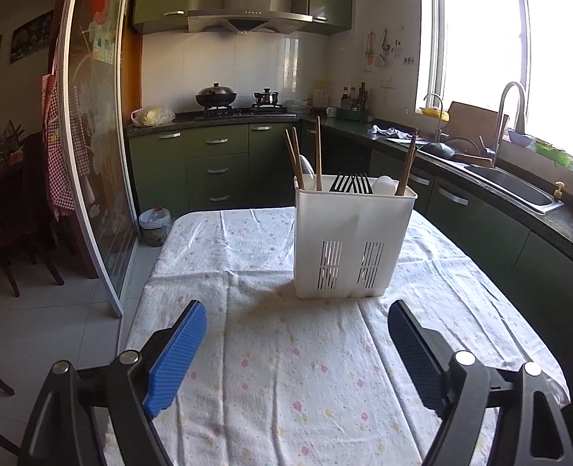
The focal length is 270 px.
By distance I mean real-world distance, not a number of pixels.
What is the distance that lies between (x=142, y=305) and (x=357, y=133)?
1243 millimetres

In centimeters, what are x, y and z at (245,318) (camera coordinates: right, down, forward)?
(-5.2, 10.8, 32.2)

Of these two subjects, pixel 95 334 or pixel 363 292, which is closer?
pixel 363 292

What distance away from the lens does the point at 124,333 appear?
1.044 m

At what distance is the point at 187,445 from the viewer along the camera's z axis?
0.562ft

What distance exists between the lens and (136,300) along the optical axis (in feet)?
4.091

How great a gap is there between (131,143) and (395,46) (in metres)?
1.962

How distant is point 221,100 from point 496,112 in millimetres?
1777

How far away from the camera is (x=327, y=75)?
219.6 centimetres

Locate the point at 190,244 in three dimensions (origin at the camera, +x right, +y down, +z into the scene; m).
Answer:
(-0.178, 0.021, 0.467)

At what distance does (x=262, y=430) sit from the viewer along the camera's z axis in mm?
195

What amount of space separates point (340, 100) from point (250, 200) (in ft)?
3.830

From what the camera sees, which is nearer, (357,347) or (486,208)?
(357,347)

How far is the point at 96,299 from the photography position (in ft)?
3.940

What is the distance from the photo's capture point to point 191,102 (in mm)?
1973

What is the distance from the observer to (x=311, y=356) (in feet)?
0.900

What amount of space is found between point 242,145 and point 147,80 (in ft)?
3.590

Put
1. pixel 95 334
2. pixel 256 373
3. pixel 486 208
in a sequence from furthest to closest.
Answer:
pixel 95 334
pixel 486 208
pixel 256 373

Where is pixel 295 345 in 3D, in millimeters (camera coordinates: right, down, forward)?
(10, 130, 287)

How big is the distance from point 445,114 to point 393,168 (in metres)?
0.657

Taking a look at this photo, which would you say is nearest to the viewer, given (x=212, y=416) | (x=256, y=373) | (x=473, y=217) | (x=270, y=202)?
(x=212, y=416)

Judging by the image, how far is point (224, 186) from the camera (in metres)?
1.925

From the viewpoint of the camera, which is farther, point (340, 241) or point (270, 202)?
point (270, 202)
